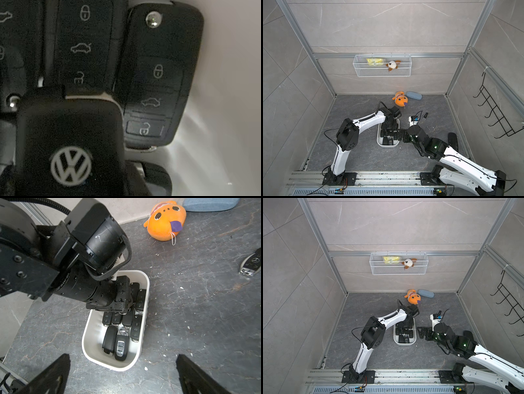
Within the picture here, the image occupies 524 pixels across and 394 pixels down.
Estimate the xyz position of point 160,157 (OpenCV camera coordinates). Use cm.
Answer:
(1.3, 2.6, 14.8)

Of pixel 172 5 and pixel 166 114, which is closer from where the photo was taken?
pixel 172 5

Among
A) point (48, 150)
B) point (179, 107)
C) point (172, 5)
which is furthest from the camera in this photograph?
point (179, 107)

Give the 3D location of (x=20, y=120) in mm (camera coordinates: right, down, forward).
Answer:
(-32, 6, 77)

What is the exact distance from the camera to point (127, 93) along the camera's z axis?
117 mm

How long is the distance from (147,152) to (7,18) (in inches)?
3.51

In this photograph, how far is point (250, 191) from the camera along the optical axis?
111 mm

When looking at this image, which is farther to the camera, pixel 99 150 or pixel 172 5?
pixel 172 5

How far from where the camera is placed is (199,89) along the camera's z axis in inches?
5.03

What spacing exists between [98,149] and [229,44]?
0.061 meters

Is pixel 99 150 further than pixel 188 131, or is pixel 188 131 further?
pixel 188 131

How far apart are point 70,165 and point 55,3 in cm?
5.2

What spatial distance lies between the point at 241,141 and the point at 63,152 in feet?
0.214

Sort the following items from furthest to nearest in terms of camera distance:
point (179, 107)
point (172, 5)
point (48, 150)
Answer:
point (179, 107) → point (172, 5) → point (48, 150)

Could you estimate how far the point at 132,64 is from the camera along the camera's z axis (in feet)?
0.366

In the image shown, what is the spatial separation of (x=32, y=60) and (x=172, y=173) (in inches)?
3.54

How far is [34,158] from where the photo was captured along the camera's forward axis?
0.080m

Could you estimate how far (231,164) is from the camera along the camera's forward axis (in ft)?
0.388

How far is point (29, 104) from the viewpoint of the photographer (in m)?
0.078

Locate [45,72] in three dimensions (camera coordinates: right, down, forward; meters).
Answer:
(-0.034, -0.009, 0.103)

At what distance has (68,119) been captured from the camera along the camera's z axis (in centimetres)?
8.0

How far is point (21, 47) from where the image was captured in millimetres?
95
